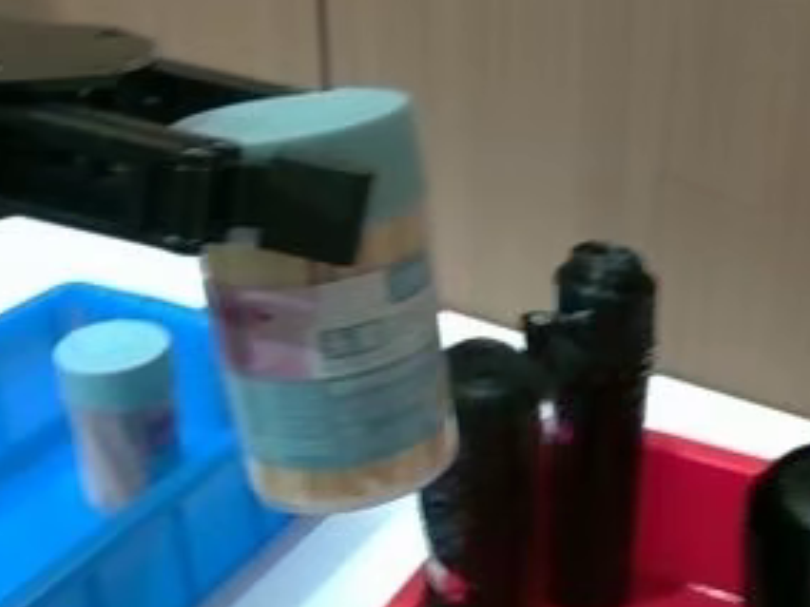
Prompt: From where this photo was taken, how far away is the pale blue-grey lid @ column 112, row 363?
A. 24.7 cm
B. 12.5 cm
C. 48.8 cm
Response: C. 48.8 cm

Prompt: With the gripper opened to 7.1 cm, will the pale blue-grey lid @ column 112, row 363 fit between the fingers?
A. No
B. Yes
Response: B. Yes

